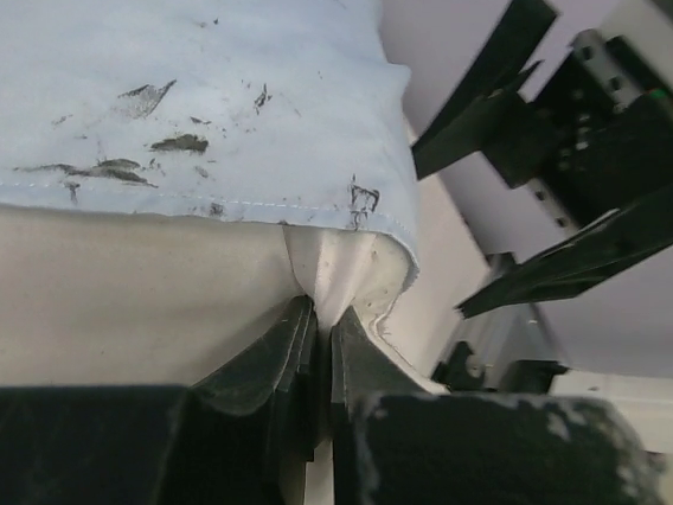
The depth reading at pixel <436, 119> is 24 centimetres.
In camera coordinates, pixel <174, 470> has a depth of 3 centimetres.
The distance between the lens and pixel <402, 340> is 54 centimetres.
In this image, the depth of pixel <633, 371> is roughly 73 centimetres.
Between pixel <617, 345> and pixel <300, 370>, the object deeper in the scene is pixel <617, 345>.
